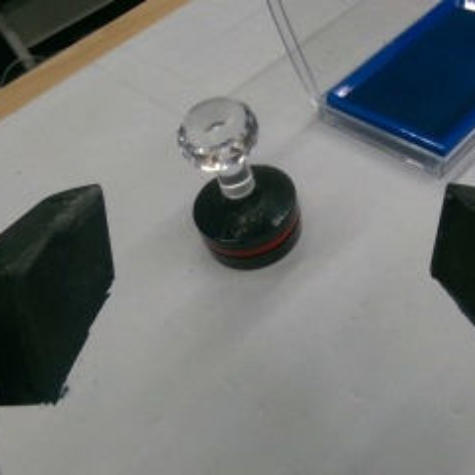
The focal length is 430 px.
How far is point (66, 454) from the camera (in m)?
0.181
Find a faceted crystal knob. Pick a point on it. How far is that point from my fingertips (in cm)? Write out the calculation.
Where the fingertips would meet: pixel (270, 219), depth ≈ 10.8 cm
Faceted crystal knob: pixel (218, 131), depth ≈ 17.3 cm
Ahead = object depth − fingertip depth = 17.3 − 10.8 = 6.5 cm
Right of the fingertips ≈ -1.8 cm
Down from the fingertips ≈ -3.8 cm
Distance = √(ahead² + right² + down²) = √(6.5² + (-1.8)² + (-3.8)²) = 7.7 cm
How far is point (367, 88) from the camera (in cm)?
25.9
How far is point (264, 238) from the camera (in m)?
0.202
